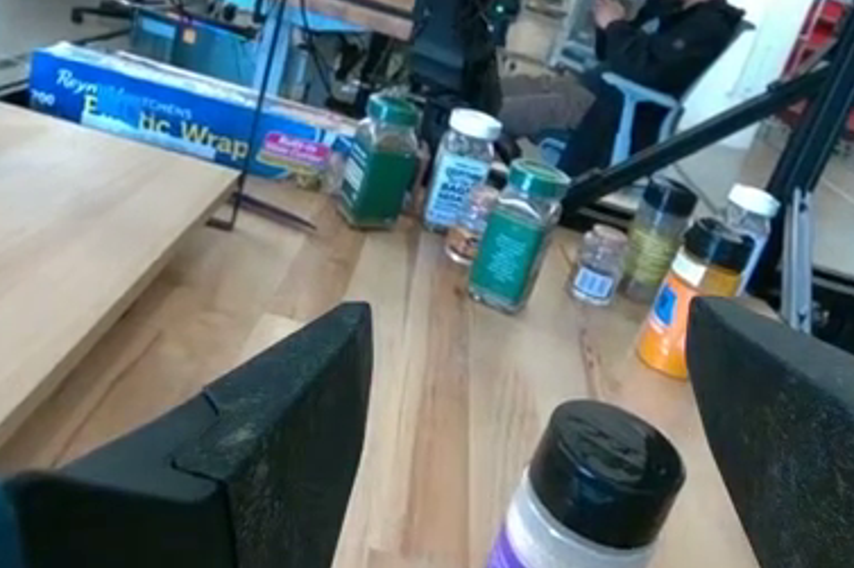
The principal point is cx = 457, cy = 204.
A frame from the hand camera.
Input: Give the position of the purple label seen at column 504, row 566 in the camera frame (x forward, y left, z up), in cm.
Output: (23.1, -1.5, -11.5)
